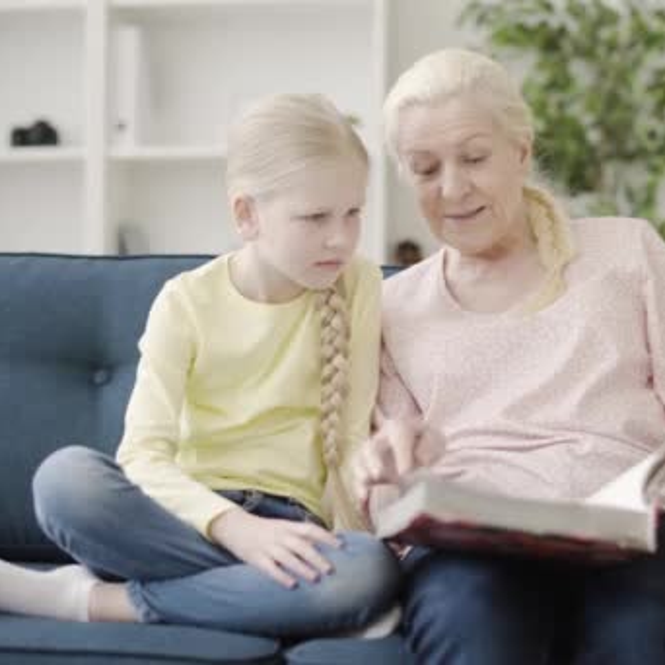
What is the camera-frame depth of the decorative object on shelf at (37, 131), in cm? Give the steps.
Edge pixels: (9, 136), (59, 134)
Actual size parallel to the image plane: about 15.6 cm
Size in the image = sqrt((59 - 9)^2 + (136 - 134)^2) = 50 px
Focal length: about 1200 px
Distance from the camera = focal length * actual size / size in the image = 1200 * 15.6 / 50 = 374.4 cm
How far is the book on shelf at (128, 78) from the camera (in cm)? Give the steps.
Edge pixels: (131, 24), (130, 146)
Actual size parallel to the image plane: about 37.5 cm
Size in the image = sqrt((131 - 130)^2 + (146 - 24)^2) = 122 px
Distance from the camera = focal length * actual size / size in the image = 1200 * 37.5 / 122 = 368.9 cm
